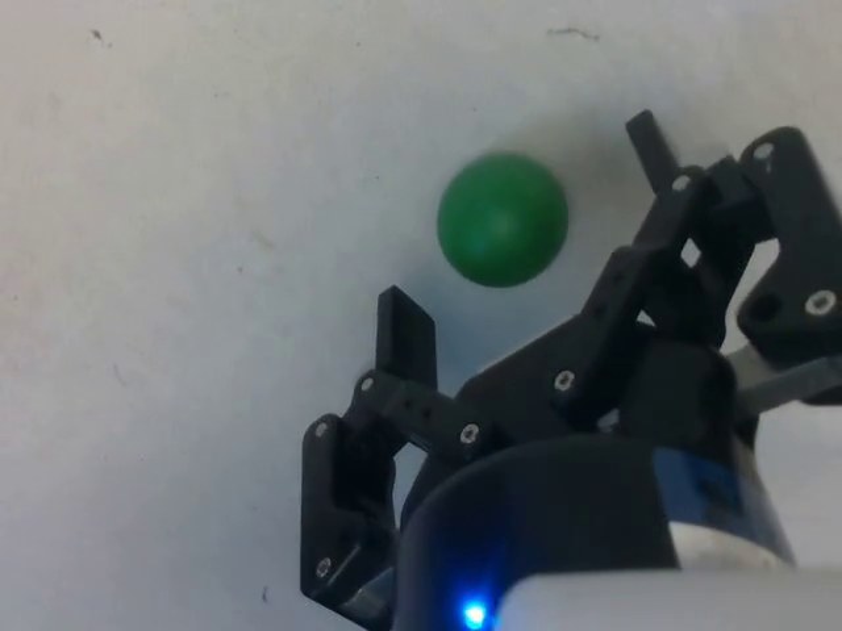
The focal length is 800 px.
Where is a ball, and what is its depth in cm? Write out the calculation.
Pixel: (503, 220)
Endpoints: (502, 153), (502, 287)
Apparent size = 287 - 153 = 134 px
Real size: about 4.4 cm
Distance from the camera = focal length * real size / apparent size = 800 * 4.4 / 134 = 26.3 cm
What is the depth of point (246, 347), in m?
0.34
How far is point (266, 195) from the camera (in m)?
0.29
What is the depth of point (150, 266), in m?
0.31
